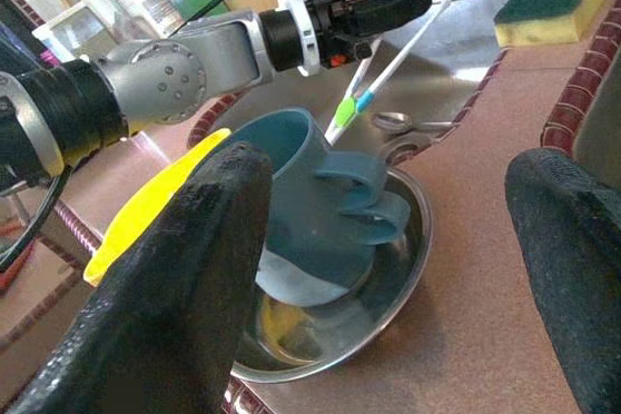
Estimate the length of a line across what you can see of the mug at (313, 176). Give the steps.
Physical size ≈ 10.5 cm
Endpoints: (293, 108), (347, 291)
Size in pixels = √((347 - 293)² + (291 - 108)²) = 191 px
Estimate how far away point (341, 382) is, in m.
0.221
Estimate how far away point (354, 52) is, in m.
0.346
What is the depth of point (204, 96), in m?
0.313
